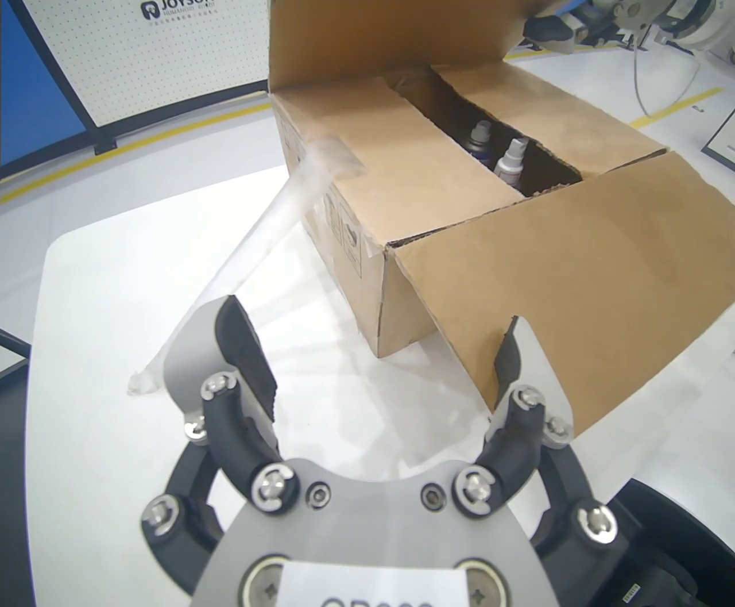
The image puts the spot at (318, 318) at a depth of 313 mm.
The distance from the spot at (318, 318) to the white spray bottle at (512, 162) is 259 mm.
Of the spot at (217, 76) and the white spray bottle at (512, 162), the camera is farther from the spot at (217, 76).
Measured from the camera, the spot at (425, 233) is 163 mm away.
The dark spray can at (478, 137) lies at roughly 328 mm from the camera.
